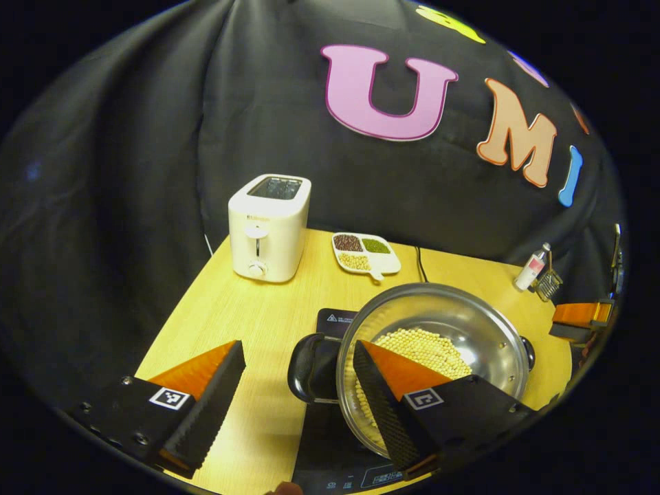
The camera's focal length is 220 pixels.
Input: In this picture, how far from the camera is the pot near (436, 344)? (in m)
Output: 0.221
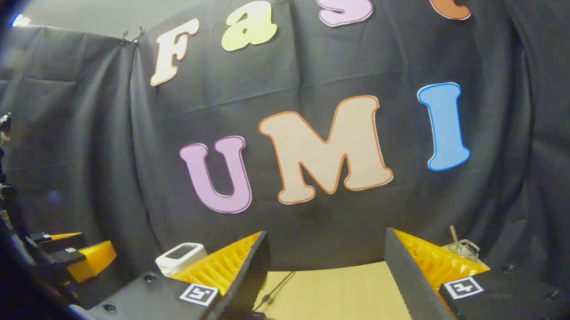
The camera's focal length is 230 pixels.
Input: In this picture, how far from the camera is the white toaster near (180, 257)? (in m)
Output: 0.721
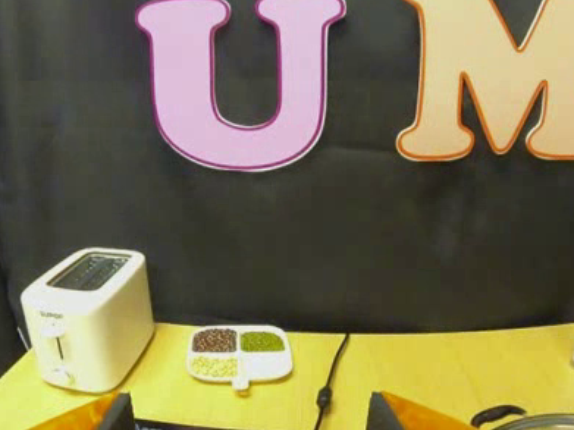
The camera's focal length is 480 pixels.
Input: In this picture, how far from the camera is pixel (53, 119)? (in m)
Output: 0.664
